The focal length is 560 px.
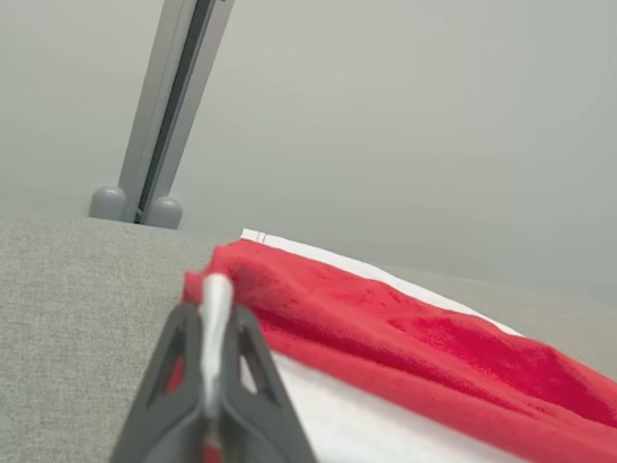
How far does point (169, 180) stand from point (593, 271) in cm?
70.5

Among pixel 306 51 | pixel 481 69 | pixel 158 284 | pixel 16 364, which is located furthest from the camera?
pixel 481 69

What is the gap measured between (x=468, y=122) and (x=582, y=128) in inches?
6.67

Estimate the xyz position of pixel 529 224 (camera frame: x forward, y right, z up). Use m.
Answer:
(0.856, 0.315, 0.007)

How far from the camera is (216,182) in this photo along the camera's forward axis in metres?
0.663

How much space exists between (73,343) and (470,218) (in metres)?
0.676

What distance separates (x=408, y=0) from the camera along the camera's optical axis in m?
0.620

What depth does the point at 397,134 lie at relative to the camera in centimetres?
70.5

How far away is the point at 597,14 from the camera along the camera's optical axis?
0.700 metres

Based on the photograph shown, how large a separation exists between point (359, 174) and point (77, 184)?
0.343 meters

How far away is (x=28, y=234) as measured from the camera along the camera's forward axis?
29.5cm

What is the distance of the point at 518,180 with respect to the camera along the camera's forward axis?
80.2 centimetres

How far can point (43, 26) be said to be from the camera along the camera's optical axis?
51.2 centimetres

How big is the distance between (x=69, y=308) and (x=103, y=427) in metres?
0.074

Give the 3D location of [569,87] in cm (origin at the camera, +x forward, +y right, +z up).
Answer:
(74.4, 31.5, 17.4)

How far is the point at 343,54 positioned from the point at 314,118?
74 mm

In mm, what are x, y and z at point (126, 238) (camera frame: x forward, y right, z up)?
(330, -111, -4)

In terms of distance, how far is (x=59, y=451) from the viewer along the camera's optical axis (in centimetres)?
18.0

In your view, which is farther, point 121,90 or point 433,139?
point 433,139

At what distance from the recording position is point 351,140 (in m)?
0.691

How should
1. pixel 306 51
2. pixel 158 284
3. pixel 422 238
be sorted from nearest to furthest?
1. pixel 158 284
2. pixel 306 51
3. pixel 422 238

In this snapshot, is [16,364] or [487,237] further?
[487,237]
